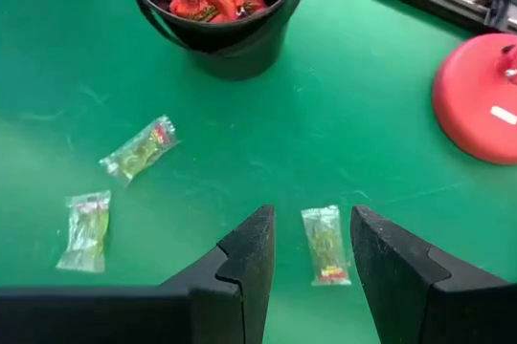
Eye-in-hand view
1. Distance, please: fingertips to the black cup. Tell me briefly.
Close to 19.8 cm.
